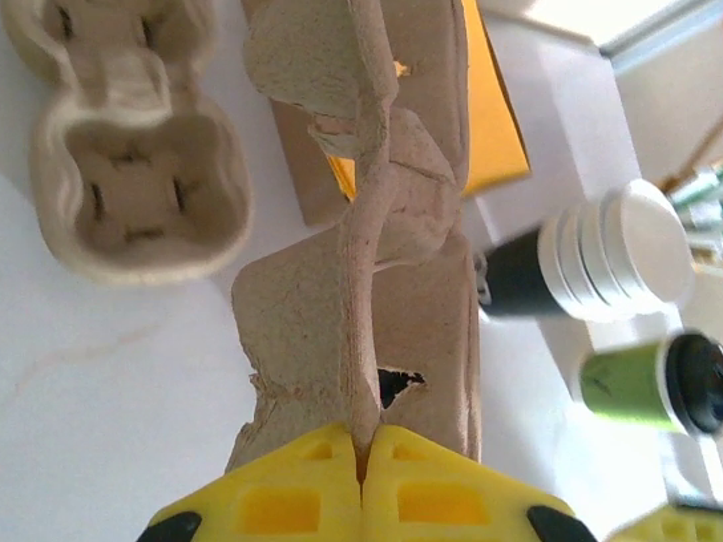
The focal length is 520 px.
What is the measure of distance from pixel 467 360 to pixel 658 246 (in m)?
0.266

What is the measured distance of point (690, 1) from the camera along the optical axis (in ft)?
2.129

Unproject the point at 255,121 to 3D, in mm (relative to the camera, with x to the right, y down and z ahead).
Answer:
(-78, -111, 384)

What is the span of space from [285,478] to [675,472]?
2.178 feet

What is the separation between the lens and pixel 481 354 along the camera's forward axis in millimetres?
463

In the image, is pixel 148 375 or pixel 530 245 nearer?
pixel 148 375

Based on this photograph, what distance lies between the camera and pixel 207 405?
0.325 m

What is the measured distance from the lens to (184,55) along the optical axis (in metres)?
0.296

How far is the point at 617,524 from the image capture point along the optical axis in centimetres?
51.8

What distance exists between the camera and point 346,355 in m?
0.089

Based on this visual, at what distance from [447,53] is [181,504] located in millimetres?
125

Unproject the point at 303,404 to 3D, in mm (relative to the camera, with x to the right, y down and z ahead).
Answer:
(-12, 27, 107)

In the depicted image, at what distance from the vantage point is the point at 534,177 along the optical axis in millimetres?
564

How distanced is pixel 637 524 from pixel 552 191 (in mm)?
400

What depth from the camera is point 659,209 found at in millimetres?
371

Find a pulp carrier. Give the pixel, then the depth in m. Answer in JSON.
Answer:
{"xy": [368, 207], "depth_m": 0.099}

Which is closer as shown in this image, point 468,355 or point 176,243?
point 468,355

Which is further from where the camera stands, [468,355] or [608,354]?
[608,354]
